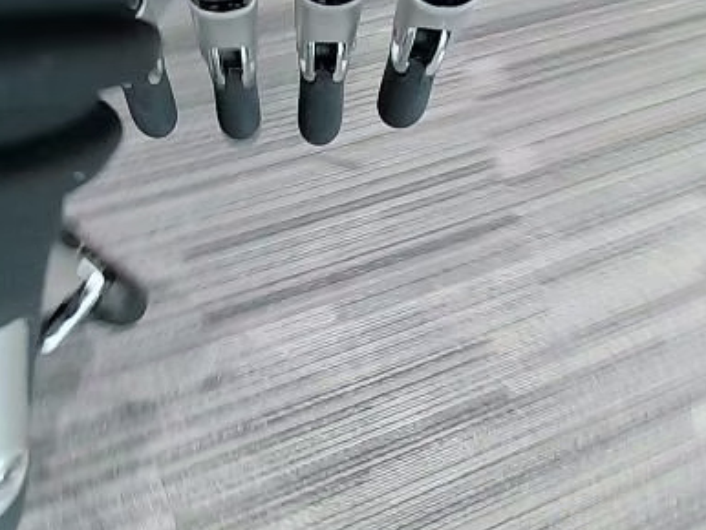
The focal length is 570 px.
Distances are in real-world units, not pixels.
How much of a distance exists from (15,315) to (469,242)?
1.909 ft

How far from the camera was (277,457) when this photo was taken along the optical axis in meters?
0.524

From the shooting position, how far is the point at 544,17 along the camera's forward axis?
2.328ft

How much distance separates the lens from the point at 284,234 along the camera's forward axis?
22.07 inches

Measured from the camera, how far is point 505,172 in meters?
0.658

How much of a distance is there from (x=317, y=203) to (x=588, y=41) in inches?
15.36

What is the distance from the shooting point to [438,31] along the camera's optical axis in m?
0.133

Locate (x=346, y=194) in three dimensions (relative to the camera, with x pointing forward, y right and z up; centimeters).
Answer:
(59.1, -0.8, 7.1)

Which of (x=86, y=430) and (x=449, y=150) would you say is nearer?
(x=86, y=430)

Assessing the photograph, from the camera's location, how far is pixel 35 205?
0.059 meters

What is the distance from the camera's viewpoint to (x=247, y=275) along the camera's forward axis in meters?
0.541

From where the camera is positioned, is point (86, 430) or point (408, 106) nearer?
point (408, 106)

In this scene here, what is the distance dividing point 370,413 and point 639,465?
309 millimetres

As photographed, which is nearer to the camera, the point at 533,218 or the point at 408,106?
the point at 408,106

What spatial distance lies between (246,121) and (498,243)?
0.508 m

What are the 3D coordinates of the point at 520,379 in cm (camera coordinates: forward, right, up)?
(62.5, 17.1, -11.9)

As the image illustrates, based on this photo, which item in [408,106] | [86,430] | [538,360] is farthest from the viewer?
[538,360]

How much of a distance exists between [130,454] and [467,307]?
36.1cm

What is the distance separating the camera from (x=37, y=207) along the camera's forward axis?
0.060 m

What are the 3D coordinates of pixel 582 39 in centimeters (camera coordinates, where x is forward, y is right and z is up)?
(72.3, 26.0, 26.0)

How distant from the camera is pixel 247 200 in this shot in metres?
0.553

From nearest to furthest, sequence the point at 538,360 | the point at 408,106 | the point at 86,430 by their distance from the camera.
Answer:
1. the point at 408,106
2. the point at 86,430
3. the point at 538,360

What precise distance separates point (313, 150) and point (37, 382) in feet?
1.118
